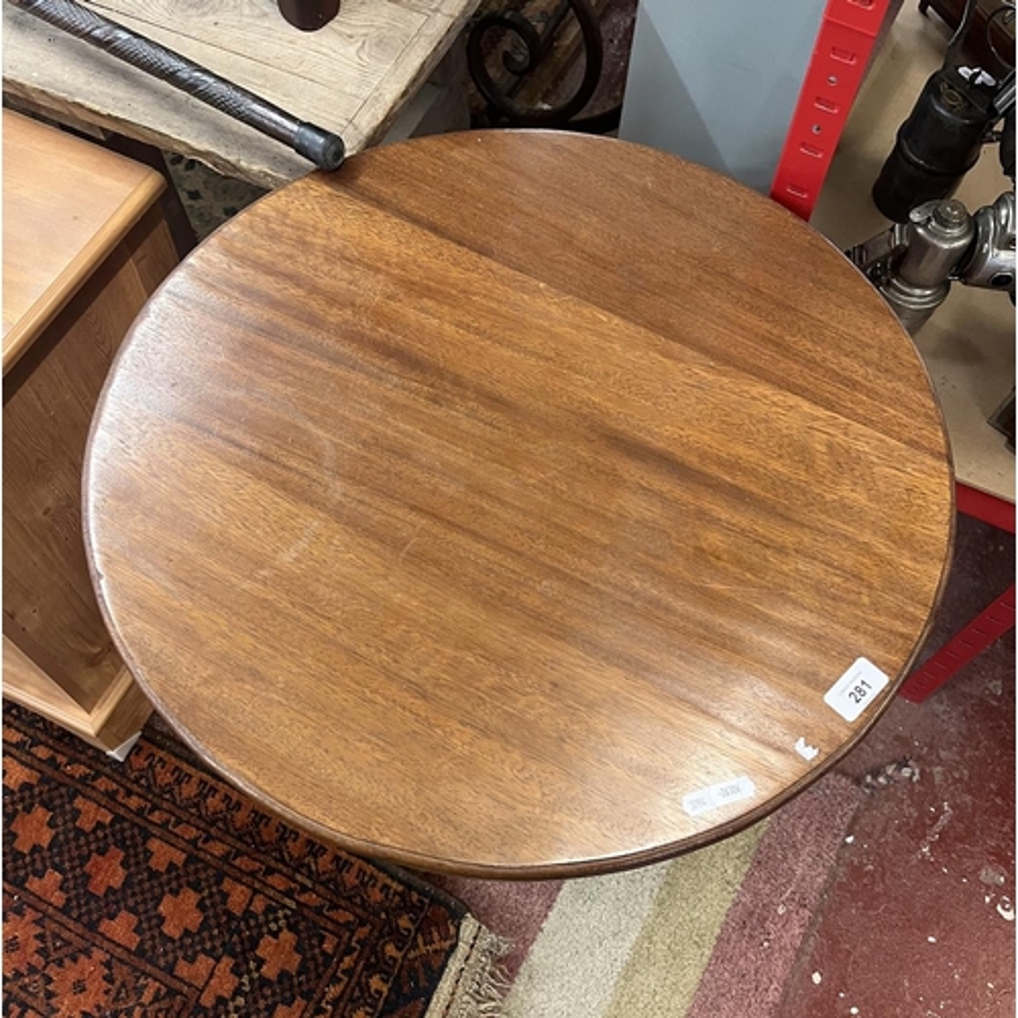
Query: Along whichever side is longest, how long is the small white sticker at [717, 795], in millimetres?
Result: I'd guess 41 millimetres.
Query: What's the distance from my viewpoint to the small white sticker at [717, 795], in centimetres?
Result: Looks like 87.9 centimetres.
